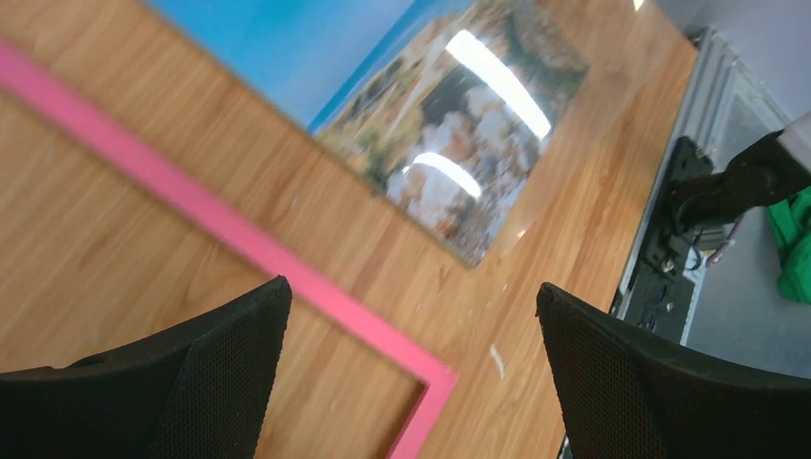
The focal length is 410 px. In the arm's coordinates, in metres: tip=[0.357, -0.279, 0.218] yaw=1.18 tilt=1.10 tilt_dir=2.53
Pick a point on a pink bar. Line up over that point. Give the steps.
Pink bar: at (57, 102)
Going straight down, the gripper lands at: (319, 297)
Gap right in the image ≈ -0.181 m
Gap up in the image ≈ 0.121 m
Image right, in the arm's axes = (cos(yaw), sin(yaw)) = (cos(1.18), sin(1.18)) = (0.381, 0.925)
Image up, in the arm's axes = (-sin(yaw), cos(yaw)) = (-0.925, 0.381)
Move = gap right * image right + gap up * image up = -0.181 * (0.381, 0.925) + 0.121 * (-0.925, 0.381) = (-0.181, -0.121) m
Goal = tip + move = (0.357, -0.279) + (-0.181, -0.121) = (0.176, -0.400) m
Length of the move = sqrt((-0.181)^2 + (-0.121)^2) = 0.218 m
Lined up before the move (within 0.02 m)? 0.218 >= 0.02, so no
